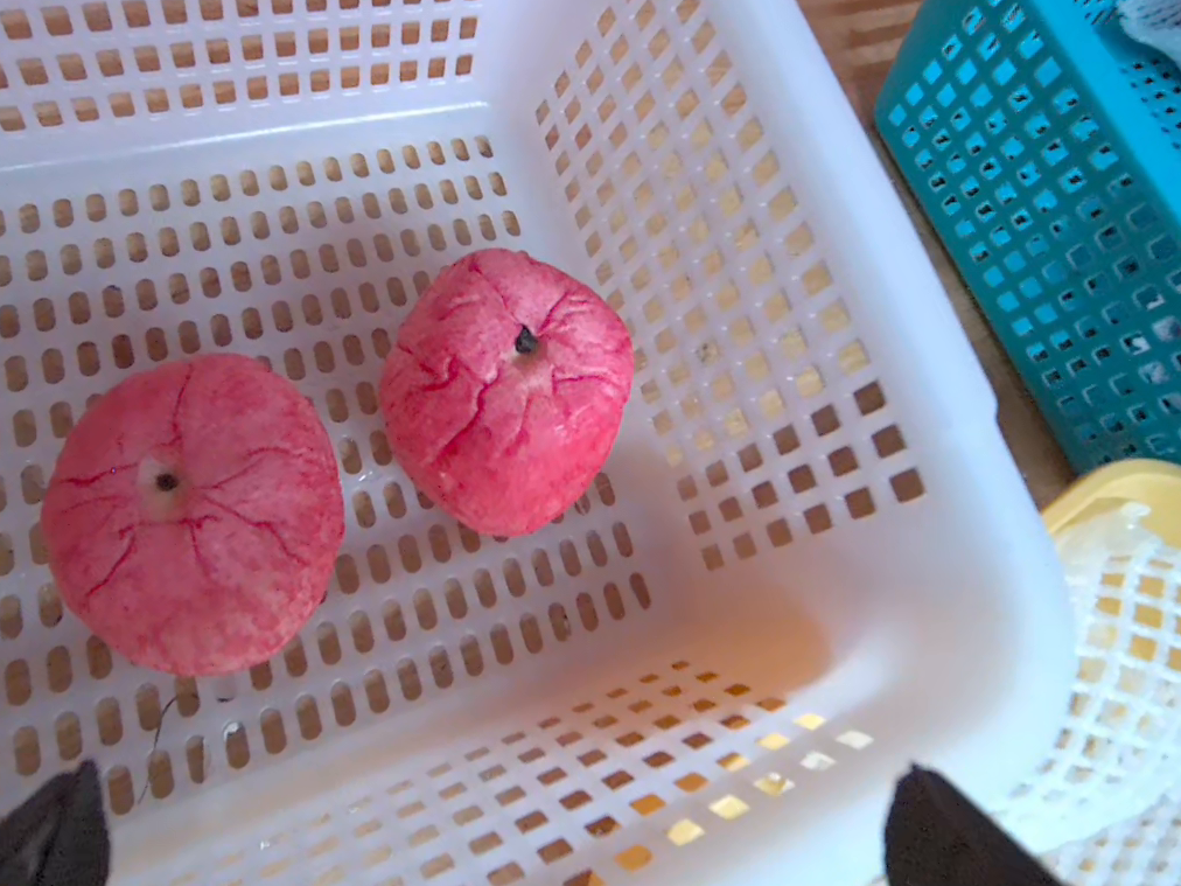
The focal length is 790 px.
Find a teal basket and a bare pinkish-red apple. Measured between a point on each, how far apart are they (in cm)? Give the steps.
Teal basket: pixel (1087, 181), depth ≈ 26.2 cm
Bare pinkish-red apple: pixel (193, 513), depth ≈ 16.5 cm
Gap in the image plane ≈ 27.4 cm
Depth gap = 26.2 - 16.5 = 9.7 cm
Distance = sqrt(gap in the image plane^2 + depth gap^2) = sqrt(27.4^2 + 9.7^2) = 29.1 cm
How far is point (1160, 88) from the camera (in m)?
0.41
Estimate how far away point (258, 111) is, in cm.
26.6
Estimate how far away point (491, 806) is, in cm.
17.5
